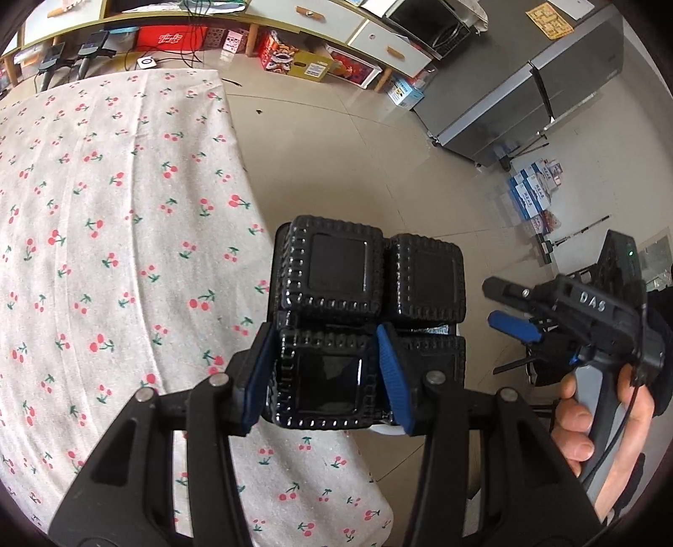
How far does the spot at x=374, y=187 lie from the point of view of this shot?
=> 833 millimetres
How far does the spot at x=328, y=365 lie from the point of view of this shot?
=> 106 millimetres
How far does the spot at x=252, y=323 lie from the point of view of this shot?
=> 173 millimetres
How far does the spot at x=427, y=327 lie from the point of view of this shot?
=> 130 millimetres
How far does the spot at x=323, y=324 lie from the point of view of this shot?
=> 117 millimetres
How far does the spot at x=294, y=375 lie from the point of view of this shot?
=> 102 millimetres
